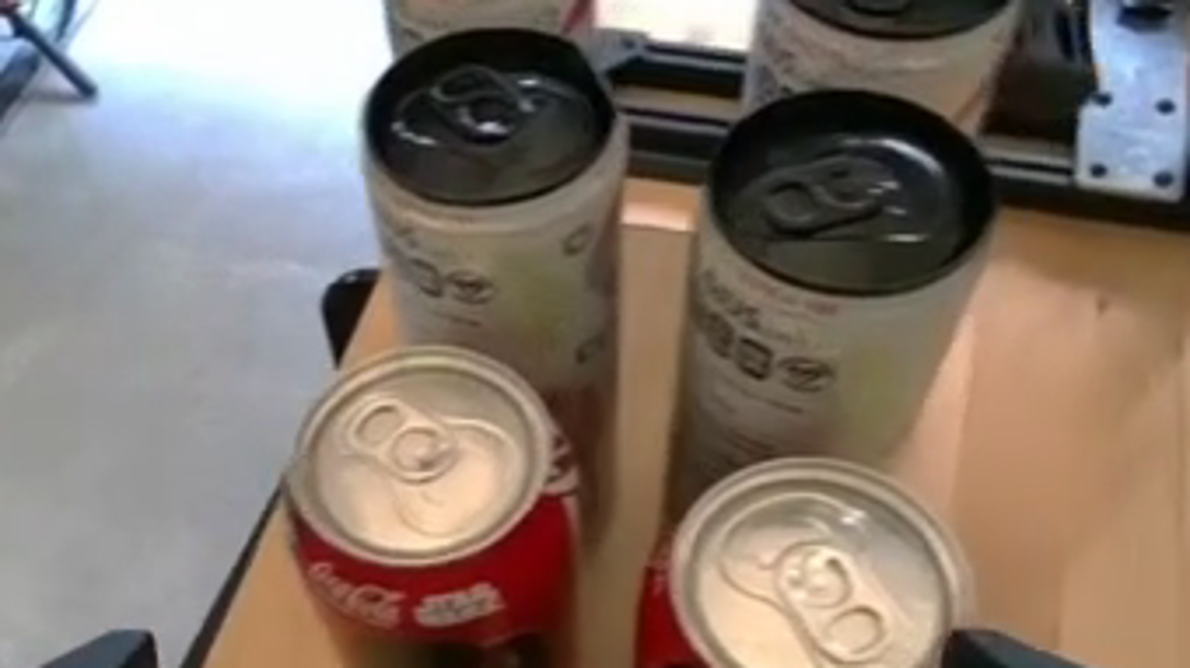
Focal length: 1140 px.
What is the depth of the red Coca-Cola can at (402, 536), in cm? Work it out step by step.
Real size ≈ 5.7 cm
Endpoints: (295, 536), (575, 536)
Apparent size = 575 - 295 = 280 px
Distance = focal length * real size / apparent size = 1140 * 5.7 / 280 = 23.2 cm
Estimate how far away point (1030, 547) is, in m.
0.49
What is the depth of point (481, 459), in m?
0.23
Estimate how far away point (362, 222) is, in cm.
173.3
